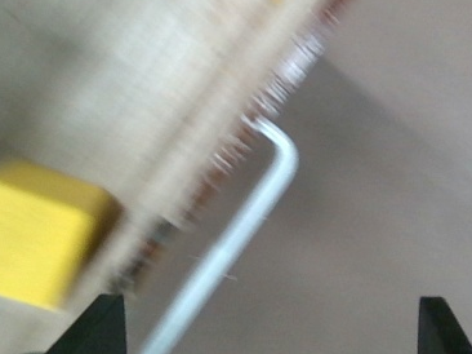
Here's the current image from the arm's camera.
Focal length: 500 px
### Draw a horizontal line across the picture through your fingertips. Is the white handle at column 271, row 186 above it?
Yes

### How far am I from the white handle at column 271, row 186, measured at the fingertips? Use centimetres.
Around 24.8 centimetres

